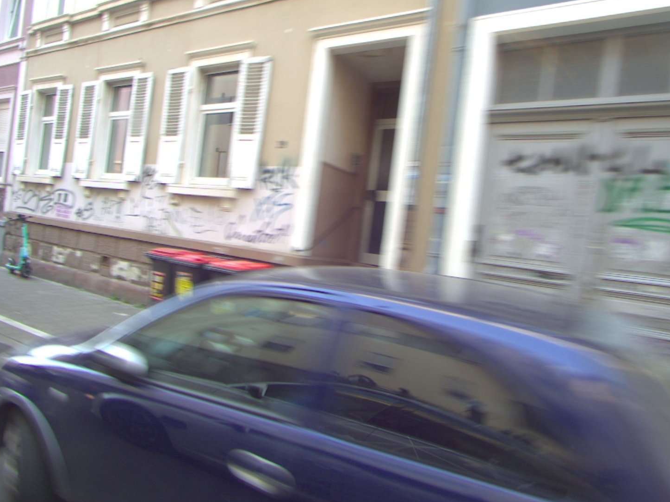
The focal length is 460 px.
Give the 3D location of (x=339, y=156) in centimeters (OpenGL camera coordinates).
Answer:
(6, 129, -648)

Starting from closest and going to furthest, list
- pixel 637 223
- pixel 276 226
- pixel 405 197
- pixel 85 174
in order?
pixel 637 223, pixel 405 197, pixel 276 226, pixel 85 174

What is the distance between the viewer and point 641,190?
4192 mm

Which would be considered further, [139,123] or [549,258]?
[139,123]

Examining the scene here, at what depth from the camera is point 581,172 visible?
4403mm

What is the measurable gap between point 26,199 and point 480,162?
9.93 m

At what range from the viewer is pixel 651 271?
4.13 meters

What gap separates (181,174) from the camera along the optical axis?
7.40 metres

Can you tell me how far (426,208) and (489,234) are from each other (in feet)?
2.39

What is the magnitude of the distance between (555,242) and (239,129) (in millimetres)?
4465

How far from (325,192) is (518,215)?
259 cm

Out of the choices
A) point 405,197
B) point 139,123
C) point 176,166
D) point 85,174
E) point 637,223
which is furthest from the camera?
point 85,174

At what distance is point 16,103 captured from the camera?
35.0 ft

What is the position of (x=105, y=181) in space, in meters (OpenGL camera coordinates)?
(-4.20, 1.22, -8.37)

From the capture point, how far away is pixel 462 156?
4.91 meters

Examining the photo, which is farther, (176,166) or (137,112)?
(137,112)

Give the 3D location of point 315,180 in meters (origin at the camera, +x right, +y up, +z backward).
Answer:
(-0.26, 0.89, -6.06)

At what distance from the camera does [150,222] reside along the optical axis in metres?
7.72

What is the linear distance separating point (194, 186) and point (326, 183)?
219cm

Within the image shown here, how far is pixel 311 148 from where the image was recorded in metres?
6.03

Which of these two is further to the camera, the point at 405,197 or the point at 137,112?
the point at 137,112

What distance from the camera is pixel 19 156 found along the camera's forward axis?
33.9 ft

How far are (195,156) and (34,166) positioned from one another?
533 centimetres
